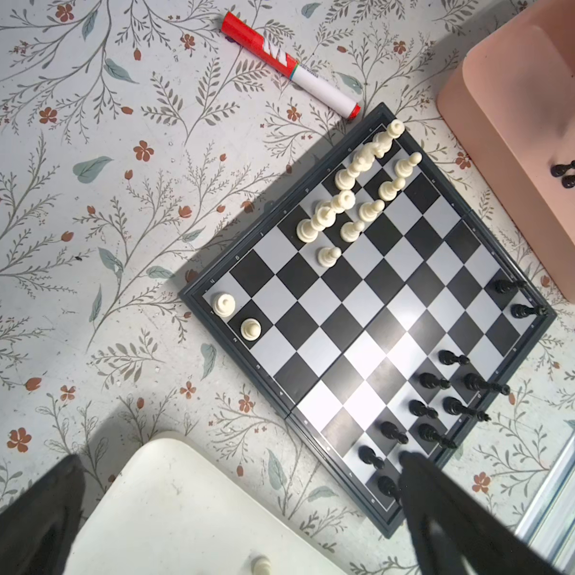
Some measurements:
- Of the black chessman seen at <454, 406> and the board seen at <361, 320>, which one is farther from the gripper's fingertips?
- the black chessman
- Toward the red marker seen at <236, 28>: must the black chessman seen at <454, 406> shift left or right in the frame?
- left
- Down or up in the image: which way moves the gripper toward the red marker seen at <236, 28>?
- up
